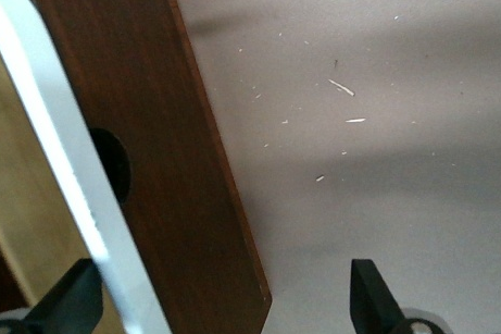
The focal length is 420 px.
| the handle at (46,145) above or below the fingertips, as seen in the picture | above |
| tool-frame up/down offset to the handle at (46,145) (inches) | 2.2 up |
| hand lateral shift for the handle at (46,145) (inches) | 2.0 left |
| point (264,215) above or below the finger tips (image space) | above |
